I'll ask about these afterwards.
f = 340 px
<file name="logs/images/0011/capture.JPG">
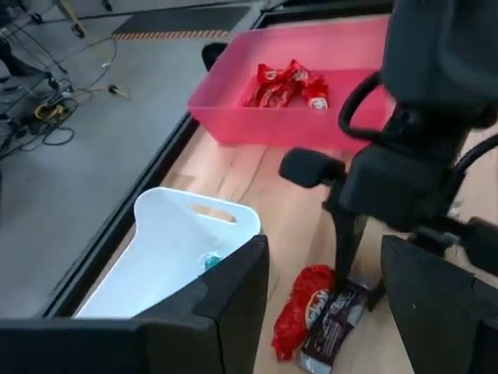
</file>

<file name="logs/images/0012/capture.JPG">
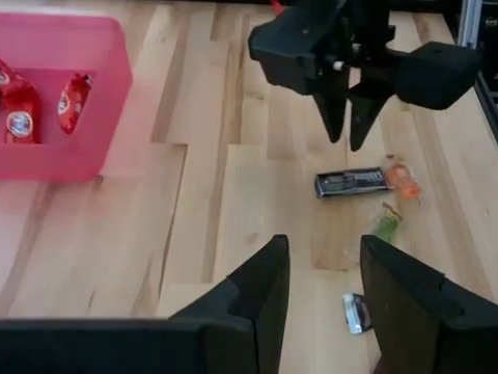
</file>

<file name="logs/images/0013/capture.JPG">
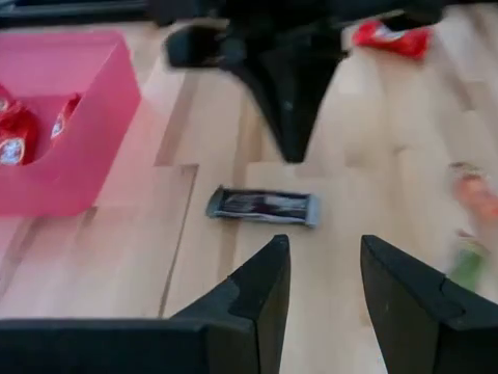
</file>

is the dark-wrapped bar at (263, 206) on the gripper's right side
no
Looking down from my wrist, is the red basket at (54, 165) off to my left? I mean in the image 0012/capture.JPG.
yes
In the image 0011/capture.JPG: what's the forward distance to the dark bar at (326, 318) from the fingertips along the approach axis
12.4 centimeters
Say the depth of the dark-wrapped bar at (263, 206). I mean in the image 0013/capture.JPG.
26.6 centimeters
